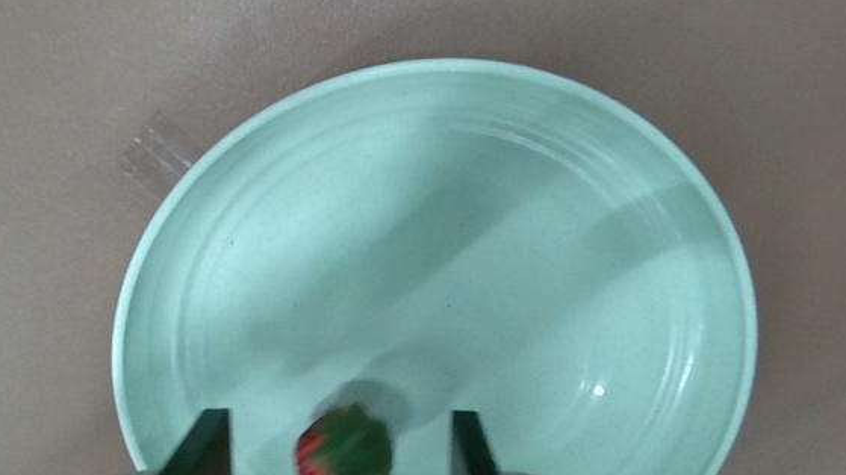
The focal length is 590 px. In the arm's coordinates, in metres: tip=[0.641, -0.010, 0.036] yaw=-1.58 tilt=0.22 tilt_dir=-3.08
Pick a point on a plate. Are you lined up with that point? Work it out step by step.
Plate: pixel (539, 241)
Where the gripper would land: (344, 369)
Gap right in the image ≈ 0.064 m
Gap up in the image ≈ 0.044 m
Image right, in the arm's axes = (cos(yaw), sin(yaw)) = (cos(-1.58), sin(-1.58)) = (-0.009, -1.000)
Image up, in the arm's axes = (-sin(yaw), cos(yaw)) = (1.000, -0.009)
Move = gap right × image right + gap up × image up = 0.064 × (-0.009, -1.000) + 0.044 × (1.000, -0.009) = (0.043, -0.064) m
Target = tip + move = (0.641, -0.010) + (0.043, -0.064) = (0.684, -0.074) m
Length of the move = √(0.043² + (-0.064)²) = 0.077 m
Lined up (within 0.02 m)? 0.077 ≥ 0.02, so no
